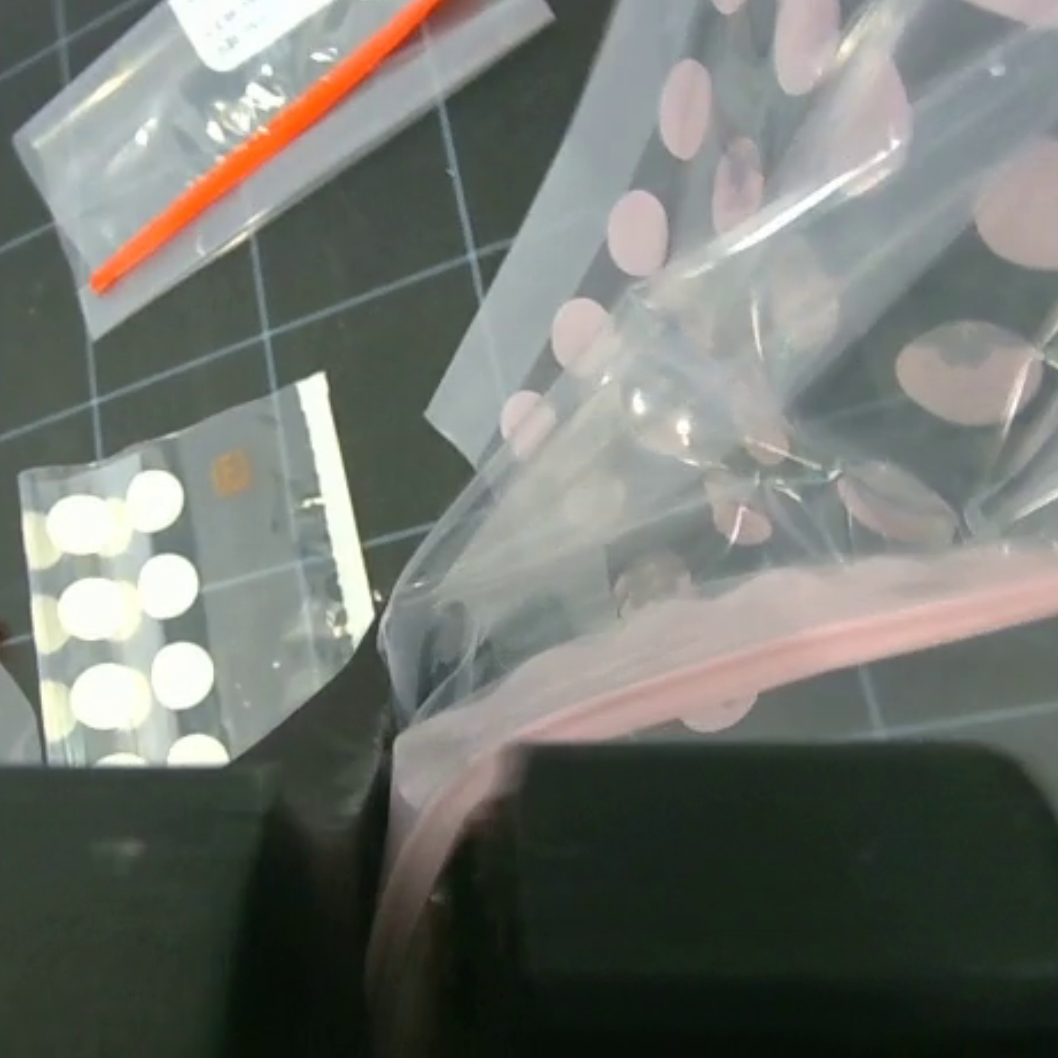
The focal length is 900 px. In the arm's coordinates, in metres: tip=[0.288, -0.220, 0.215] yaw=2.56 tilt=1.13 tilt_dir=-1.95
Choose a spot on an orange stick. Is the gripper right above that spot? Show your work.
Orange stick: pixel (356, 69)
Going straight down, the gripper lands at: (638, 666)
Offset right in the picture ≈ -0.111 m
Offset up in the picture ≈ 0.269 m
Picture right, in the arm's axes = (cos(yaw), sin(yaw)) = (cos(2.56), sin(2.56)) = (-0.836, 0.549)
Picture up, in the arm's axes = (-sin(yaw), cos(yaw)) = (-0.549, -0.836)
Move = offset right × picture right + offset up × picture up = -0.111 × (-0.836, 0.549) + 0.269 × (-0.549, -0.836) = (-0.055, -0.286) m
Target = tip + move = (0.288, -0.220) + (-0.055, -0.286) = (0.233, -0.506) m
Length of the move = √((-0.055)² + (-0.286)²) = 0.291 m
Lined up (within 0.02 m)? 0.291 ≥ 0.02, so no
